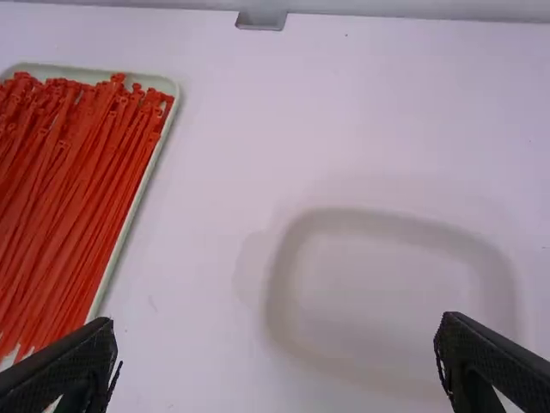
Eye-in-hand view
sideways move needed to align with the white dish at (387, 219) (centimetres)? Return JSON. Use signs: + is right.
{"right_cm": 9.4}
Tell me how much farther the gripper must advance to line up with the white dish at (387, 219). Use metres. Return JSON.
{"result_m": 0.188}
